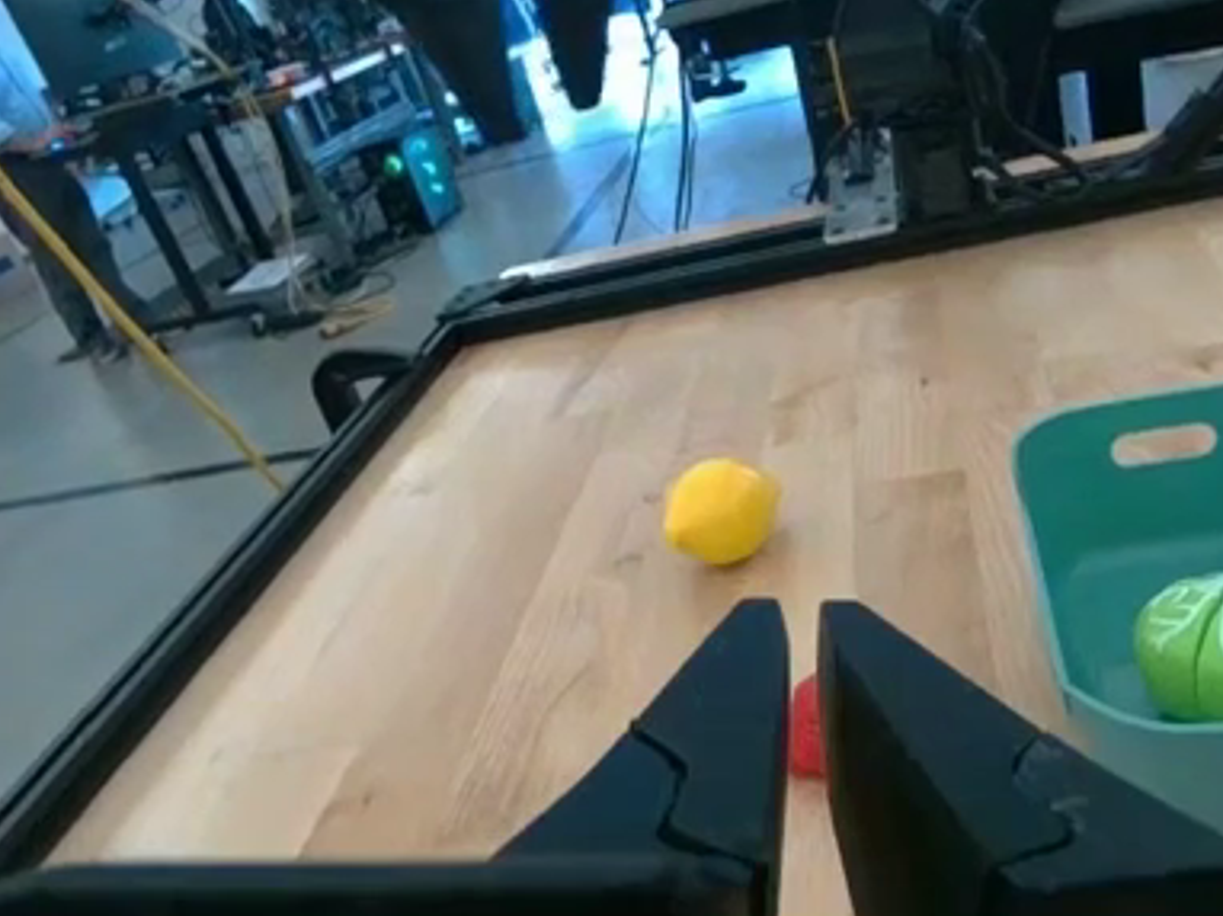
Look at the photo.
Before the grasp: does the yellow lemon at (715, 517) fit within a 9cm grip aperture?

yes

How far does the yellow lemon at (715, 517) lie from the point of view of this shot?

about 40.8cm

